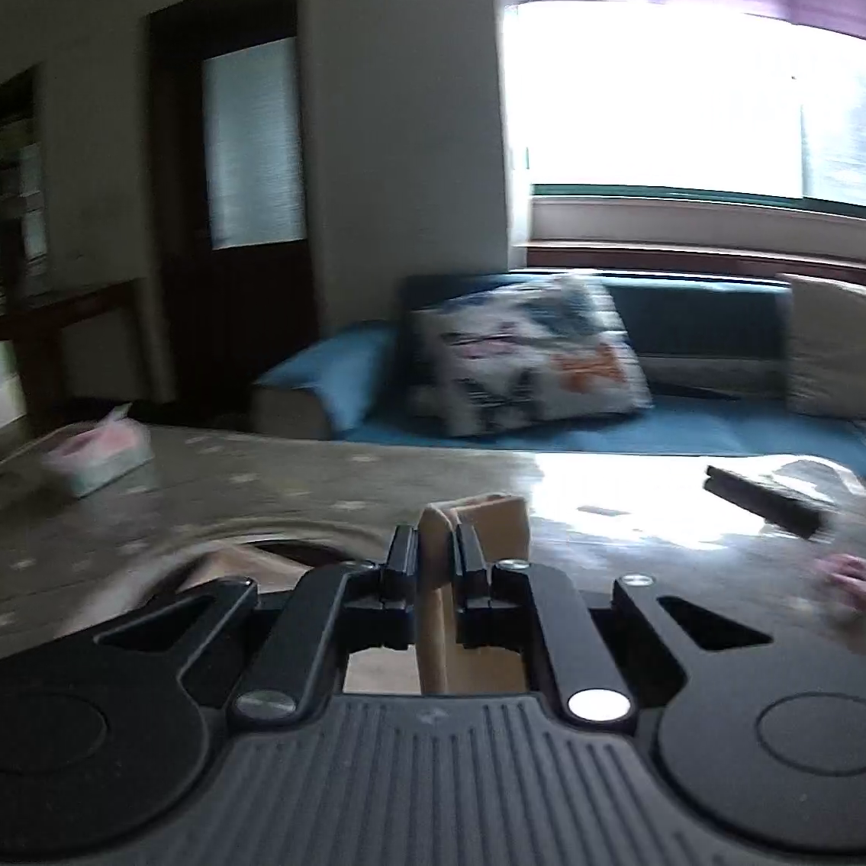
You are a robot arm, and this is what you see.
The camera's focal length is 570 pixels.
To get the cloth at (442, 671) to the butterfly cushion at (518, 354), which way does it have to go in the frame: down or up?
Options: up | down
up
Does the width of the butterfly cushion at (518, 354) fall short of 16 inches?
Options: Yes | No
No
is the cloth at (442, 671) closer to the camera than the butterfly cushion at (518, 354) or farther? one word please
Options: closer | farther
closer
